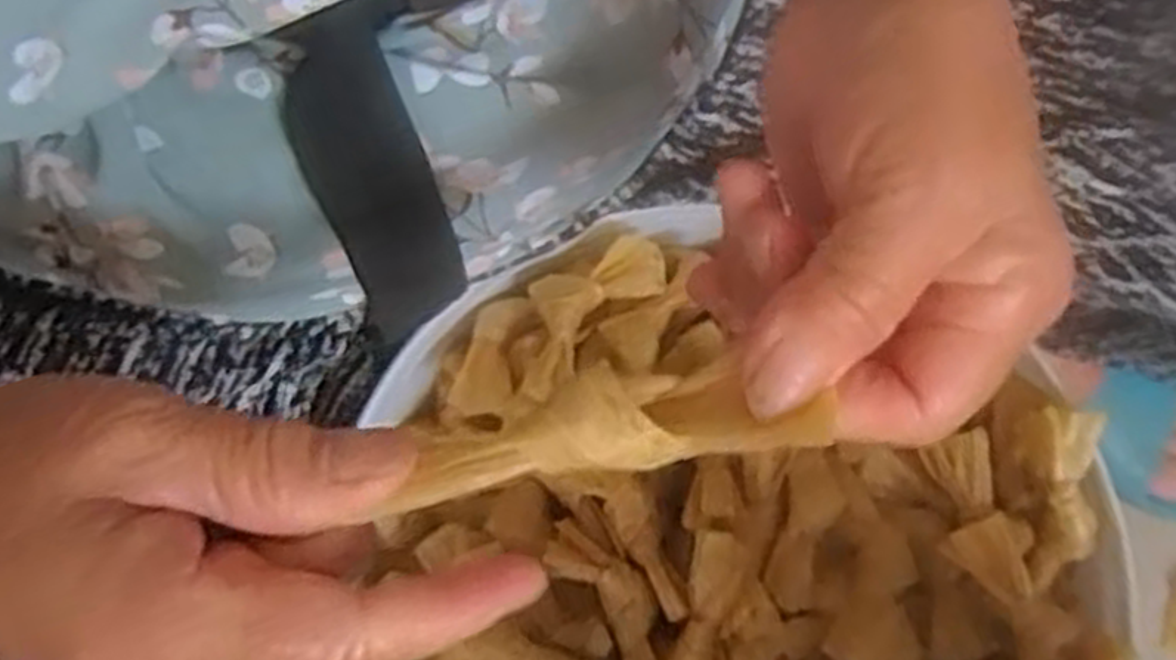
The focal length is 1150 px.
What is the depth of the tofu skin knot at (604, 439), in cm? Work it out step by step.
Opposite edges: (377, 507), (833, 433)
True span ≈ 9.7 cm
Span in pixels = √((833 - 377)² + (507 - 433)²) = 462 px
Distance = focal length · true span / span in pixels = 1150 · 9.7 / 462 = 24.1 cm
